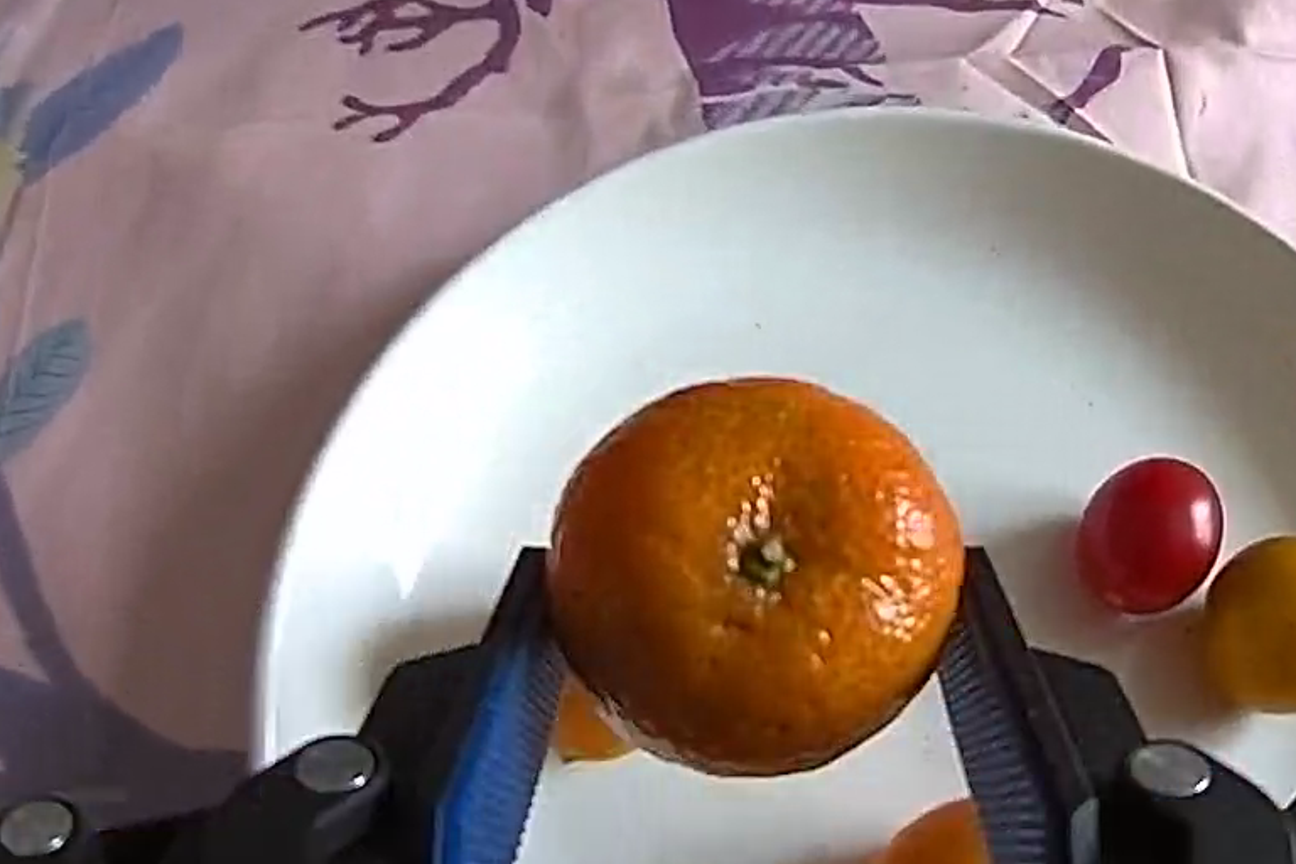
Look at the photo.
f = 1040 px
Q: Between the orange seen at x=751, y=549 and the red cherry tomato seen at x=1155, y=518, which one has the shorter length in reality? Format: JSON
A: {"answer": "red cherry tomato"}
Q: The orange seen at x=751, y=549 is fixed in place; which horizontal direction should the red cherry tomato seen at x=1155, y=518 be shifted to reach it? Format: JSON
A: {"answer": "left"}
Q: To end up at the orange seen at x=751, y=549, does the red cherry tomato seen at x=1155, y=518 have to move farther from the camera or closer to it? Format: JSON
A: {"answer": "closer"}
